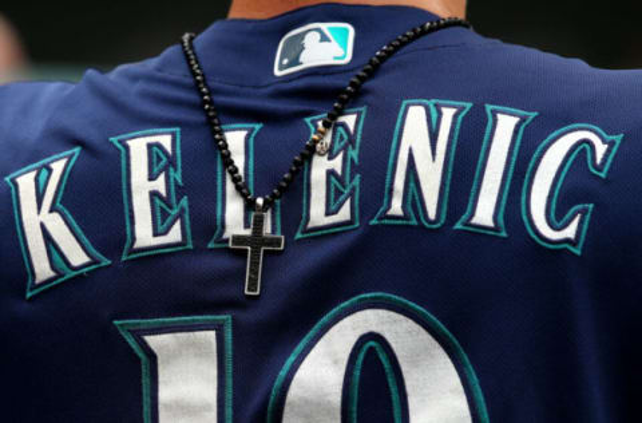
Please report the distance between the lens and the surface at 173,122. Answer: The distance between the lens and the surface at 173,122 is 79.8 cm.
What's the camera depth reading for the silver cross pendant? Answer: In camera coordinates, the silver cross pendant has a depth of 76.3 cm.
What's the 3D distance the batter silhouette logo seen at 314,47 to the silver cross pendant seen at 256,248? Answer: Measured in 3D, the distance from the batter silhouette logo seen at 314,47 to the silver cross pendant seen at 256,248 is 12.4 cm.
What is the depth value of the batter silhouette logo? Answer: Seen from the camera, the batter silhouette logo lies at a depth of 79.9 cm.
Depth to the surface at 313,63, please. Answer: The depth at the surface at 313,63 is 79.4 cm.
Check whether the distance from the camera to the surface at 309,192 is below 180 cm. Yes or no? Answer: Yes.
